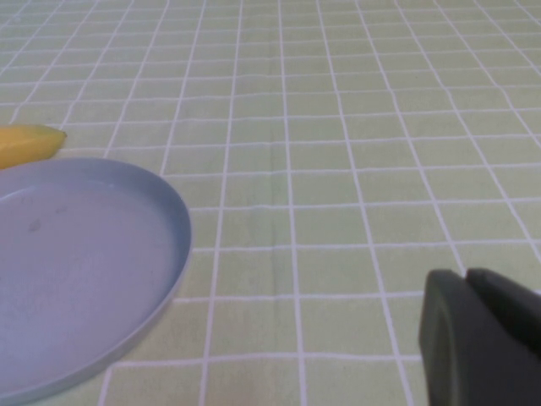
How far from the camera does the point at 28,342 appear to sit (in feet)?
0.900

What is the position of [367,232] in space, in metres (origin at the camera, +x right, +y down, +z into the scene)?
(0.064, 0.012, 0.332)

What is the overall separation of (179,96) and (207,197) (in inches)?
6.12

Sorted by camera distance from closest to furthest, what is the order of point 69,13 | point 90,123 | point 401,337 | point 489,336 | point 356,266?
point 489,336
point 401,337
point 356,266
point 90,123
point 69,13

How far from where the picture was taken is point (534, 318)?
91 mm

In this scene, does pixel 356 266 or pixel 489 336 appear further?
pixel 356 266

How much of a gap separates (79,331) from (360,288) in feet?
0.516

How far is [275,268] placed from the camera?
310 millimetres

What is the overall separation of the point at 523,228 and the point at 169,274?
22.4cm

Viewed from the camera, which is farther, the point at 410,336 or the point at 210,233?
the point at 210,233

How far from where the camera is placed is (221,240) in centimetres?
33.0

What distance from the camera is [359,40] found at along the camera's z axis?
0.562 meters

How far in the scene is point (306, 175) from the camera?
1.247ft

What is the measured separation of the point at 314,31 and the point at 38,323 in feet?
1.445

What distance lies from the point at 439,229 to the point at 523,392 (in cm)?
27.4

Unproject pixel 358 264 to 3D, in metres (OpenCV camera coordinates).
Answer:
(0.054, 0.030, 0.310)

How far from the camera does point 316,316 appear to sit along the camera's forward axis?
0.924ft

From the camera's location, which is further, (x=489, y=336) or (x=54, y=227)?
(x=54, y=227)

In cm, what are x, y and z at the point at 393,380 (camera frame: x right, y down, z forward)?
(6.1, 8.1, 25.2)

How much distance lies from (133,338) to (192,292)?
0.045 metres

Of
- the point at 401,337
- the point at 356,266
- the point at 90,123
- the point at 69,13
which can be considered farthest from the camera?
the point at 69,13

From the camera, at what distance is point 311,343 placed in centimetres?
26.9

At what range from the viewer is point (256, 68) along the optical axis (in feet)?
1.705
